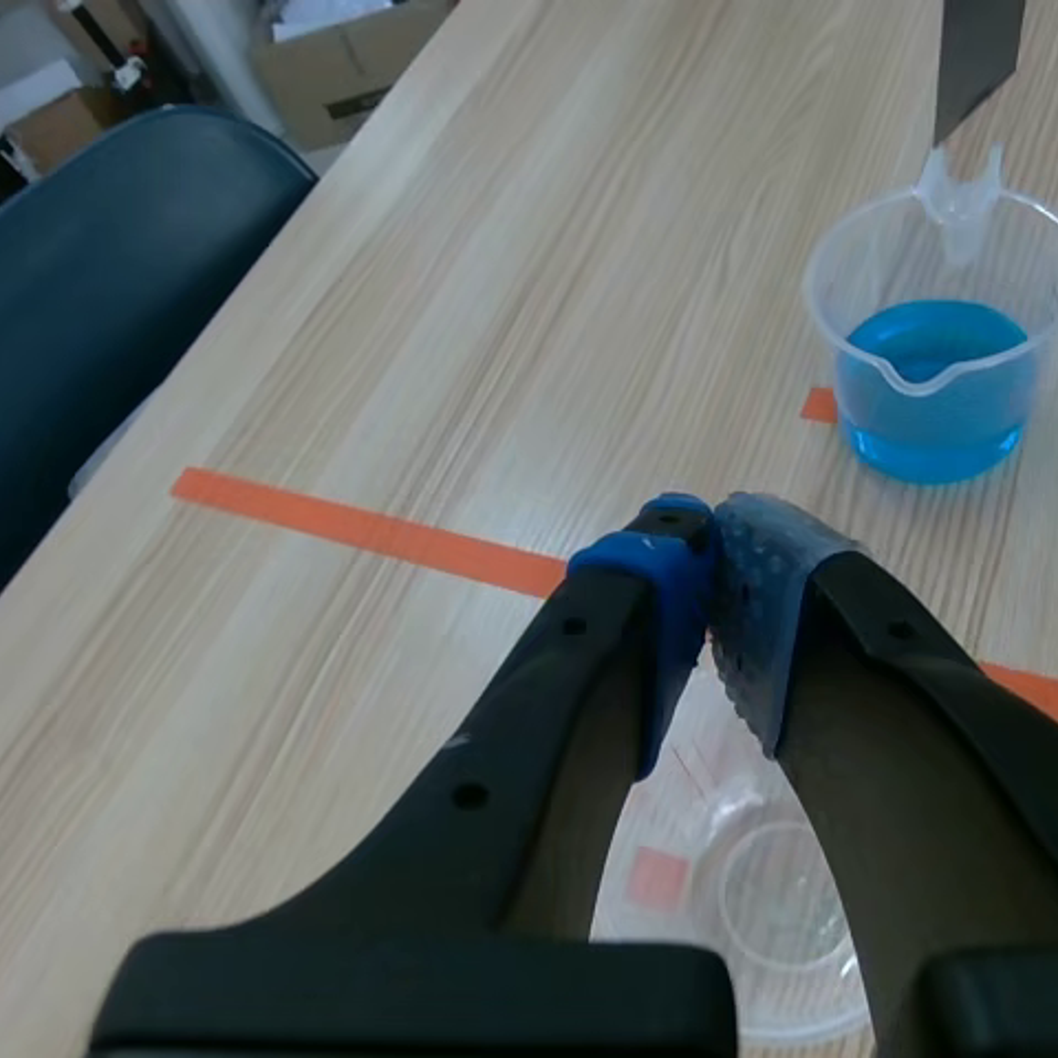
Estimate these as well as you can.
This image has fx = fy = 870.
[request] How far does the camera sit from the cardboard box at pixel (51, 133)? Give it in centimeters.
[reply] 183.3
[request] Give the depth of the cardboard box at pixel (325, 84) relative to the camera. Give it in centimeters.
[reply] 203.6
